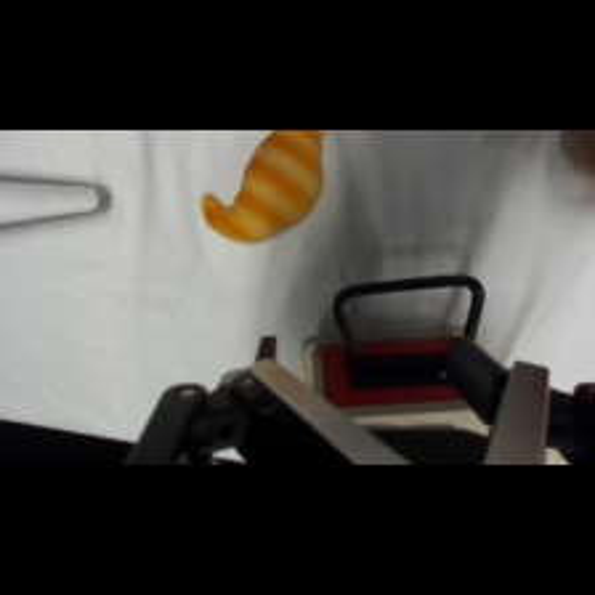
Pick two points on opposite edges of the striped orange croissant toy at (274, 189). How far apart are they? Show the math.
Actual span ≈ 5.1 cm
Edges: (250, 163), (301, 217)
Span in the image = √((301 - 250)² + (217 - 163)²) = 74 px
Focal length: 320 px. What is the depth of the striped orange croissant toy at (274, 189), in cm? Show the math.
Distance = focal length × actual span / span in the image = 320 × 5.1 / 74 = 22.1 cm
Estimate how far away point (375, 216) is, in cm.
24.9
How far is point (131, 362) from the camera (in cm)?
29.8
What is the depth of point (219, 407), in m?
0.105
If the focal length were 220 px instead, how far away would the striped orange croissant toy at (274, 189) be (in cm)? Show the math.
Distance = focal length × actual span / span in the image = 220 × 5.1 / 74 = 15.2 cm
